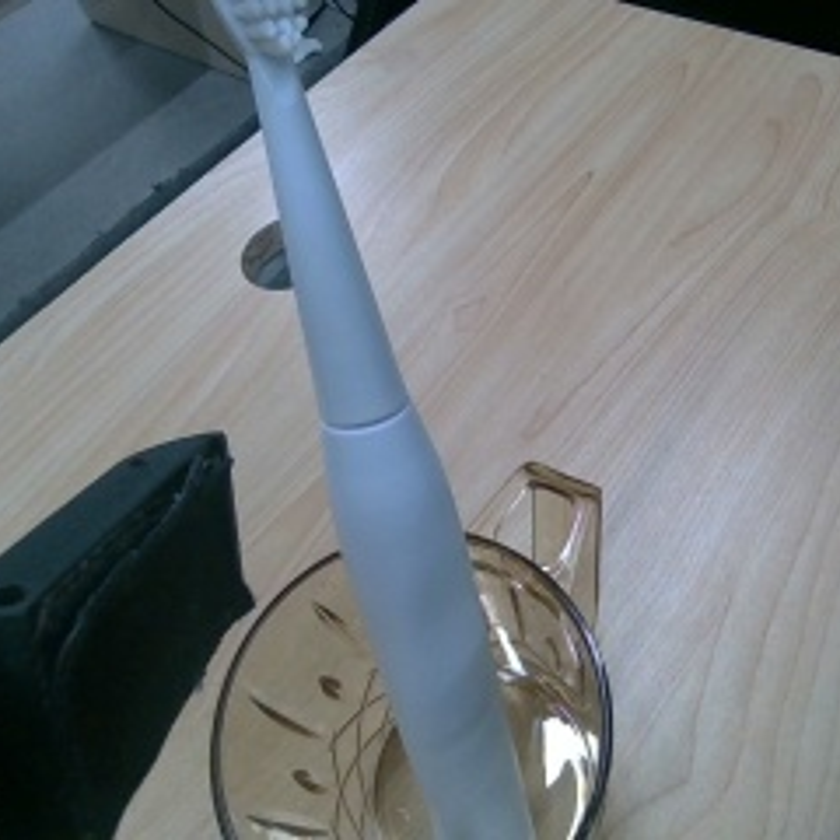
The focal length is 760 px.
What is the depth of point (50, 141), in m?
1.442
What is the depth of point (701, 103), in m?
0.382
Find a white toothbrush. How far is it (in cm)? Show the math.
Position in the image: (397, 523)
Endpoints: (322, 430), (414, 407)
Size in pixels = sqrt((414 - 322)^2 + (430 - 407)^2) = 95 px
Real size: about 1.6 cm
Distance = focal length * real size / size in pixels = 760 * 1.6 / 95 = 12.8 cm
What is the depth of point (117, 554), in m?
0.069
